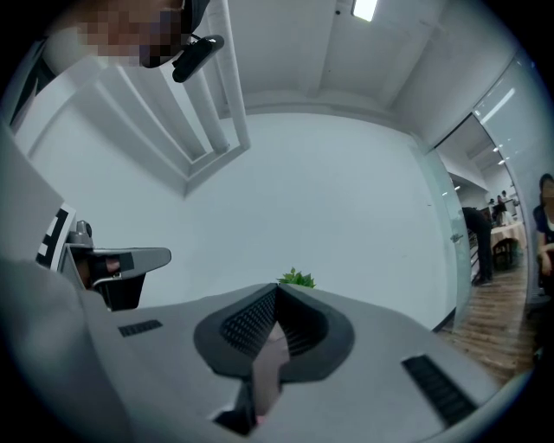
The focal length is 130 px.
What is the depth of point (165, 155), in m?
0.640
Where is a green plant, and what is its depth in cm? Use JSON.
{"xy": [297, 278], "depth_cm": 63.7}
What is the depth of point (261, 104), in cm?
128.9
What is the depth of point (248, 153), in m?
0.927
